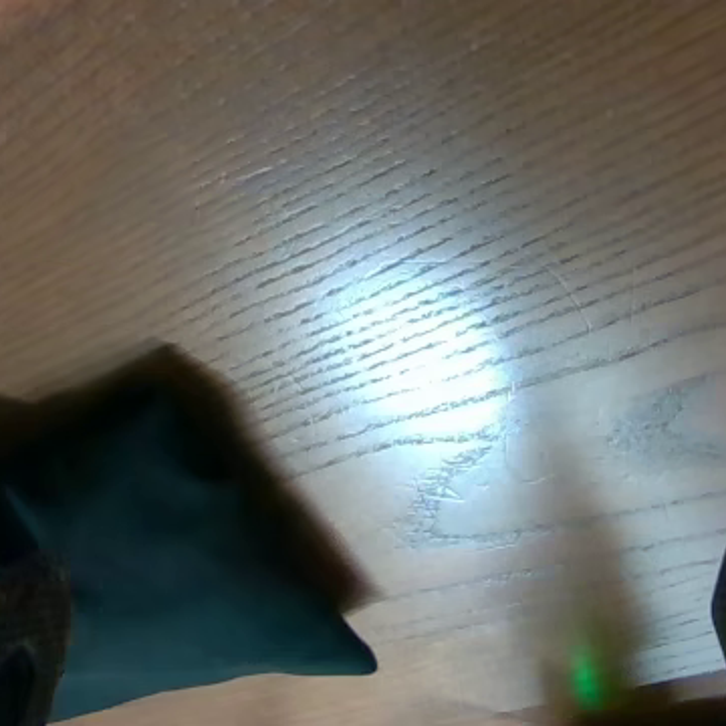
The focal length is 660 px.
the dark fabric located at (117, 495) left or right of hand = Left.
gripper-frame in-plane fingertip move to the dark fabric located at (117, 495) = Left: 0.093 meters / down: 0.064 meters.
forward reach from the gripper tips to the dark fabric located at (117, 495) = 0.112 meters.
